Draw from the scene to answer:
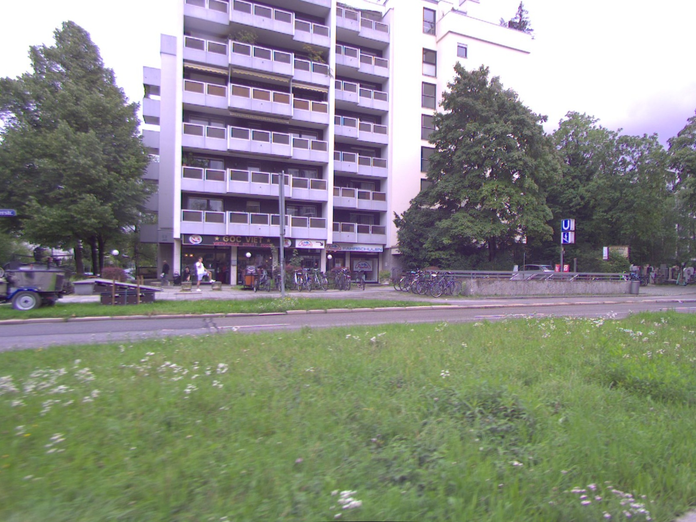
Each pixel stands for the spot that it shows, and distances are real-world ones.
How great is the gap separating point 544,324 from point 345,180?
30.6m

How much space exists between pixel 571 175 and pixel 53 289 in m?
43.5

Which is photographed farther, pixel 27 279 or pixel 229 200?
pixel 229 200

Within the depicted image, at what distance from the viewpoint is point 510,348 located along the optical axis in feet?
19.7

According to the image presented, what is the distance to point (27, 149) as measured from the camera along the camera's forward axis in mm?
26481

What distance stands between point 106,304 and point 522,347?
12.4 meters

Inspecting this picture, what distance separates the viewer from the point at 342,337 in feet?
23.0

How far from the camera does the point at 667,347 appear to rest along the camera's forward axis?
6.00 metres

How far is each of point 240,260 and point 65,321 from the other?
945 inches

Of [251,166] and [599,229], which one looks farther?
[599,229]

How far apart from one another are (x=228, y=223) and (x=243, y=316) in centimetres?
1835

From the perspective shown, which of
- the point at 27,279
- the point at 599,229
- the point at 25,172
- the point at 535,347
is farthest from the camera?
the point at 599,229

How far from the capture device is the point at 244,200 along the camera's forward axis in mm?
32102

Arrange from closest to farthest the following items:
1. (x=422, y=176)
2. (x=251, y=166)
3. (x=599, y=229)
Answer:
1. (x=251, y=166)
2. (x=422, y=176)
3. (x=599, y=229)

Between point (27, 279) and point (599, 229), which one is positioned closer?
point (27, 279)

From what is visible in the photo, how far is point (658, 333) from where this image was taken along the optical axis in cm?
765

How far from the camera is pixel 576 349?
239 inches

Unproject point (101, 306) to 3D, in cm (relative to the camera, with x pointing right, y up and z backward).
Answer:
(-726, -128, -1306)

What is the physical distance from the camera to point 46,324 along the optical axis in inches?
416

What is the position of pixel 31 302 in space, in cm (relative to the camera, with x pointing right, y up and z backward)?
(-921, -117, -1298)

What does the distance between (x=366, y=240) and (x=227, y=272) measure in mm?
11866

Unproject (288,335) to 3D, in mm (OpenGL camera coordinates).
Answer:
(-986, -1186, -7198)

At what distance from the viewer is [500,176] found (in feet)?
92.8
